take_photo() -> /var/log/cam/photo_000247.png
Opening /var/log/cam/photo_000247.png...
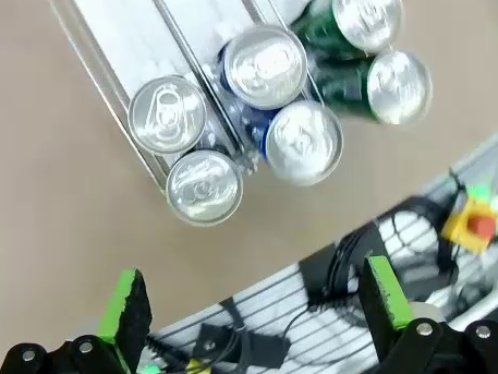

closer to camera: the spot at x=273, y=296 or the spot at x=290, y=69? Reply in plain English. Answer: In this photo, of the spot at x=273, y=296 and the spot at x=290, y=69, the one closer to the camera is the spot at x=290, y=69.
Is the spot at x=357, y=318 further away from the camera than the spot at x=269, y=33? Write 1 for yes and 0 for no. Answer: 1
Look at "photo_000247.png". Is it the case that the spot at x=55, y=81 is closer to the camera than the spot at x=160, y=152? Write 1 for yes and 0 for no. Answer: 0
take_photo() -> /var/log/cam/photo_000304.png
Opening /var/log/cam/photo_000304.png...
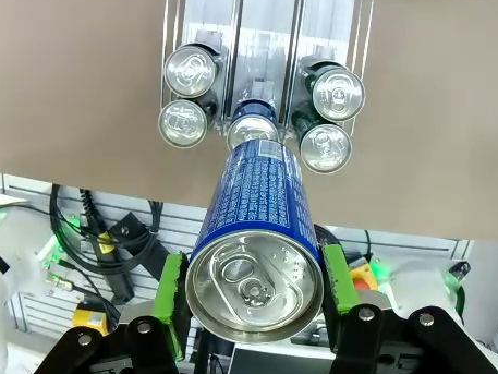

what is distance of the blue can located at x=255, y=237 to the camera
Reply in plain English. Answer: The photo places the blue can located at x=255, y=237 at a depth of 14.2 centimeters.
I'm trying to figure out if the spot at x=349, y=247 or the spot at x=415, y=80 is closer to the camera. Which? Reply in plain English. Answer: Between the spot at x=415, y=80 and the spot at x=349, y=247, the nearer to the camera turns out to be the spot at x=415, y=80.
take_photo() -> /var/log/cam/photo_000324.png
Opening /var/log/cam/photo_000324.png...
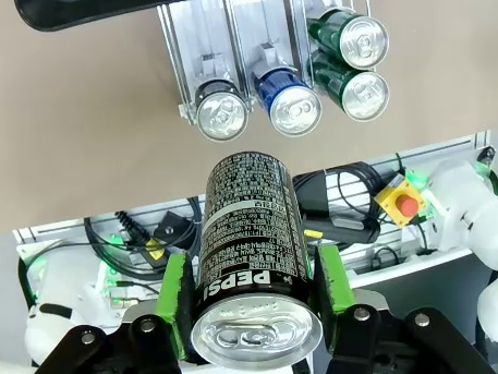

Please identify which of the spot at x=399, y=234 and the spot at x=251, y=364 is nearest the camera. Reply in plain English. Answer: Of the spot at x=399, y=234 and the spot at x=251, y=364, the shallower in depth is the spot at x=251, y=364.
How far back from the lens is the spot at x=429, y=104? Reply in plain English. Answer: The range from the camera to the spot at x=429, y=104 is 54.7 centimeters.
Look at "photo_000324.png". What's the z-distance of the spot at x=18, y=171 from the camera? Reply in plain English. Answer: In camera coordinates, the spot at x=18, y=171 has a depth of 51.8 centimeters.
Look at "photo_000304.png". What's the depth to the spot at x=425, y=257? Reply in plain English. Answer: The distance between the camera and the spot at x=425, y=257 comes out to 75.3 centimeters.
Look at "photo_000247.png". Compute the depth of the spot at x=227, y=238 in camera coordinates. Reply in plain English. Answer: The spot at x=227, y=238 sits 41.0 centimeters from the camera.
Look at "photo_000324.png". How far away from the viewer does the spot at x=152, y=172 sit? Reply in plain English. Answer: The depth of the spot at x=152, y=172 is 54.7 centimeters.
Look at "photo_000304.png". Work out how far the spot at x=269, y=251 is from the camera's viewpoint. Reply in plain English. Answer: From the lens, the spot at x=269, y=251 is about 14.2 centimeters away.
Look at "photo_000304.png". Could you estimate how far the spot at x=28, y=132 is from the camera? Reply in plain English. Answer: As far as I can tell, the spot at x=28, y=132 is 54.0 centimeters from the camera.
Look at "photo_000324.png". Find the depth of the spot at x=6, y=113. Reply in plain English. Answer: The camera sees the spot at x=6, y=113 at a depth of 47.3 centimeters.
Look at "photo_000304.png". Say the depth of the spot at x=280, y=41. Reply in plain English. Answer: In camera coordinates, the spot at x=280, y=41 has a depth of 47.5 centimeters.
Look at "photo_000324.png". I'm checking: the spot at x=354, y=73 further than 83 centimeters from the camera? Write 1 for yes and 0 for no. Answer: 0
